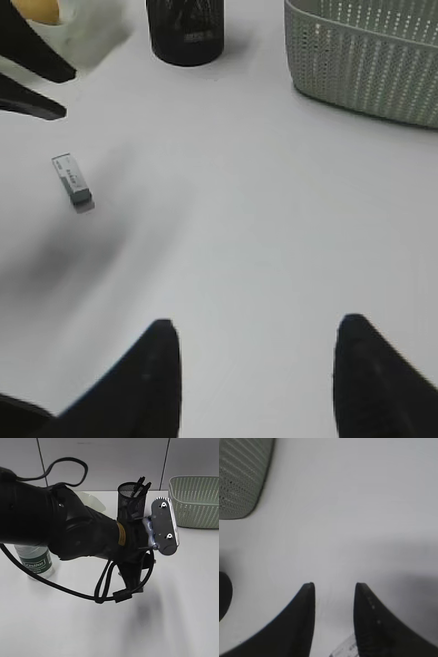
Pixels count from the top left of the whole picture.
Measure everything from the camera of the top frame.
Question: How deep is the eraser at 73,182 relative to the fingertips, in the gripper's pointing direction?
Answer: 12.3 inches

Question: State the lateral offset of the eraser at 73,182 with respect to the gripper tips.
Answer: 5.5 inches left

